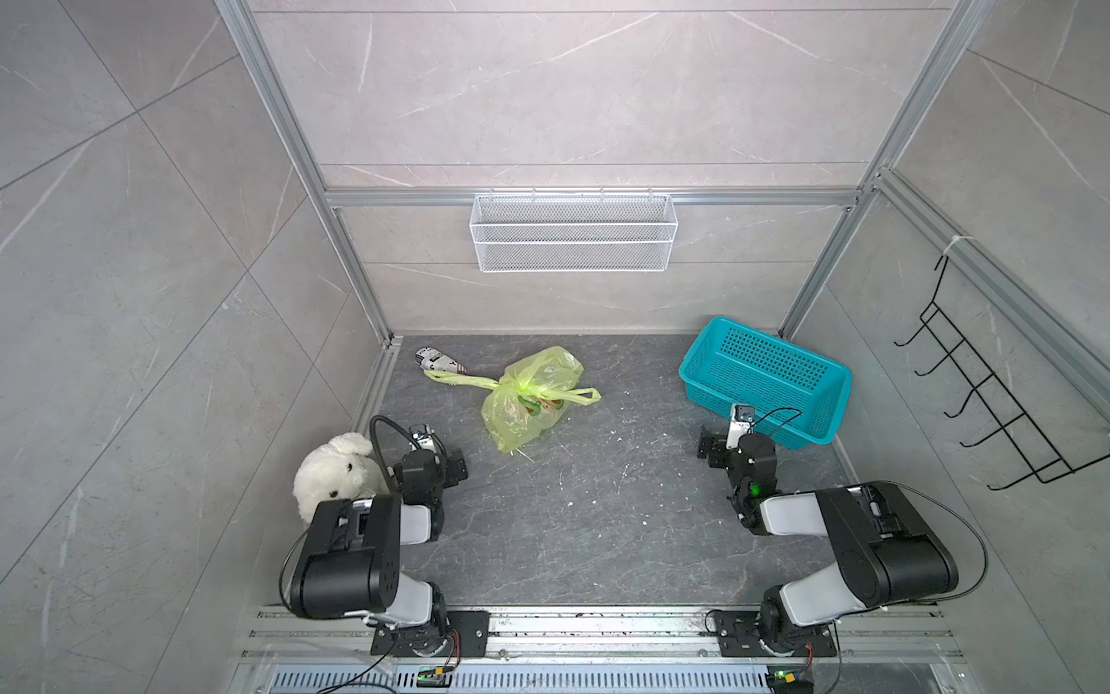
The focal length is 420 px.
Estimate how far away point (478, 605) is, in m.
0.79
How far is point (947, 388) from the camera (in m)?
0.77
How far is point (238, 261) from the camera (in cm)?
72.2
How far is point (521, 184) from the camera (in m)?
0.93
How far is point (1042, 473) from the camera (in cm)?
59.8
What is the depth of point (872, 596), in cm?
45.1
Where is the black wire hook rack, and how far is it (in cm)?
(1046, 464), 58.6 cm
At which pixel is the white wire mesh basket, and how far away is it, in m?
(625, 237), 0.900 m
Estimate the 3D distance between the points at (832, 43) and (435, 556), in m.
1.20
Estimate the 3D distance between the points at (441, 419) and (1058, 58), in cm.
123.3
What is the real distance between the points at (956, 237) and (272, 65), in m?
1.23
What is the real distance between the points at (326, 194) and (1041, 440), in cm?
133.0
